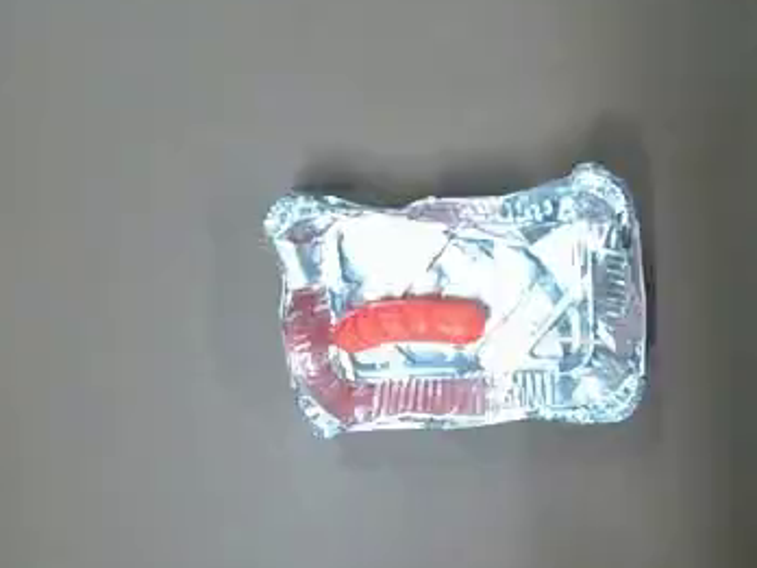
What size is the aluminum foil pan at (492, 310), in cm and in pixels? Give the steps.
True size ≈ 22.7 cm
Edges: (282, 325), (642, 288)
Size in pixels = √((642 − 282)² + (325 − 288)²) = 362 px
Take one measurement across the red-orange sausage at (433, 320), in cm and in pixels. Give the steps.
True size ≈ 10.1 cm
Edges: (335, 327), (487, 317)
Size in pixels = √((487 − 335)² + (327 − 317)²) = 152 px
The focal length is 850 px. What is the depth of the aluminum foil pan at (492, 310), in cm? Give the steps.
Depth = focal length × true size / size in pixels = 850 × 22.7 / 362 = 53.3 cm
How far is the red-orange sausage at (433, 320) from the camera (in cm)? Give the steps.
Depth = focal length × true size / size in pixels = 850 × 10.1 / 152 = 56.5 cm
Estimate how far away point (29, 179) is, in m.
0.564
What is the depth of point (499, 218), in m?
0.524
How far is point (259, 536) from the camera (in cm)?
61.4
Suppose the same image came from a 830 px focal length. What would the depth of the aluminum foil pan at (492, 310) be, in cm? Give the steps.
Depth = focal length × true size / size in pixels = 830 × 22.7 / 362 = 52.0 cm
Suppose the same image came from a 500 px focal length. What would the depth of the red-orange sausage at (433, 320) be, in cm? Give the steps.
Depth = focal length × true size / size in pixels = 500 × 10.1 / 152 = 33.2 cm
